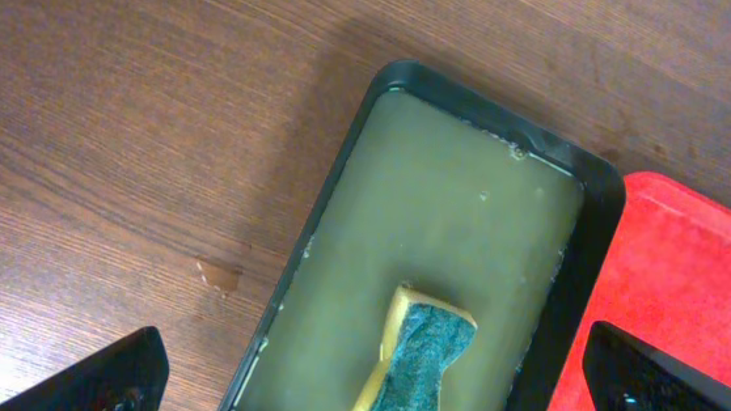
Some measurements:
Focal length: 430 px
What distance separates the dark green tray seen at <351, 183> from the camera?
296 mm
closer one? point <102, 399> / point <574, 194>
Point <102, 399>
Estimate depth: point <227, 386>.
285 mm
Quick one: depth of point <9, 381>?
268 mm
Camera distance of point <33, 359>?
270 mm
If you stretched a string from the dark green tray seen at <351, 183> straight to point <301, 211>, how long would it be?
39 mm
